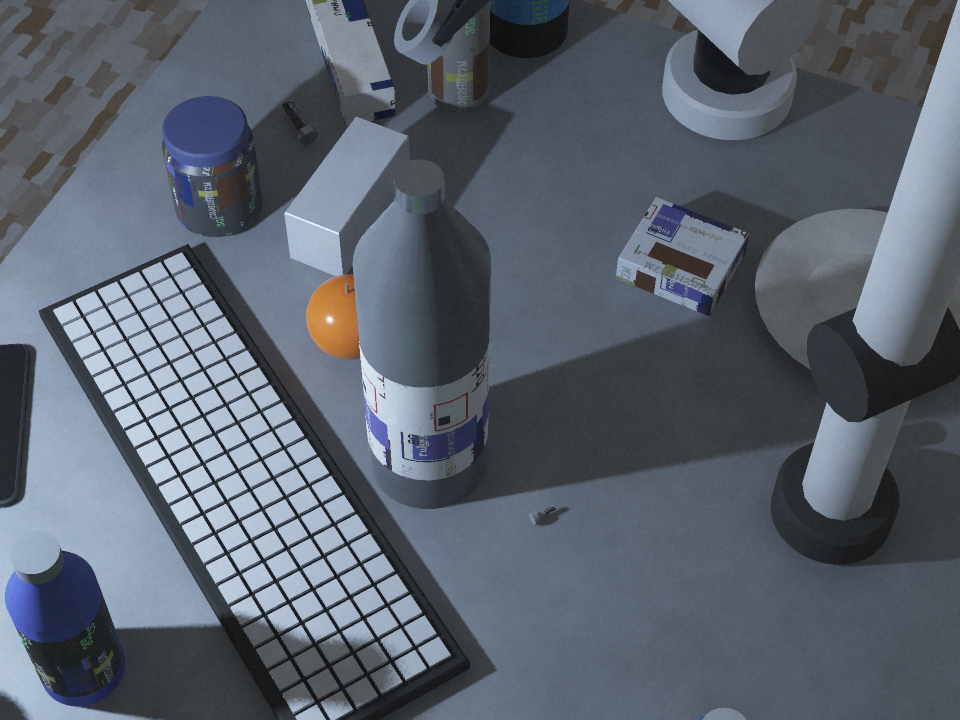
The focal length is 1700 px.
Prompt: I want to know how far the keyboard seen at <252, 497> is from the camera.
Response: 1.23 m

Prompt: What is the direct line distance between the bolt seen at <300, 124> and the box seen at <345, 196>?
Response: 0.14 m

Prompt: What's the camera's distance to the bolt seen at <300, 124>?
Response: 1.45 m

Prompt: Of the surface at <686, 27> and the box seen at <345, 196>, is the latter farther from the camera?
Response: No

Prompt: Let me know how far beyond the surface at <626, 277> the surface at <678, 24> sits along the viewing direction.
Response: 1.13 m

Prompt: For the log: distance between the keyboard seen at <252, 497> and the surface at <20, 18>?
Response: 1.49 m

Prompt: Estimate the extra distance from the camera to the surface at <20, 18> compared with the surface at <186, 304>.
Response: 1.16 m

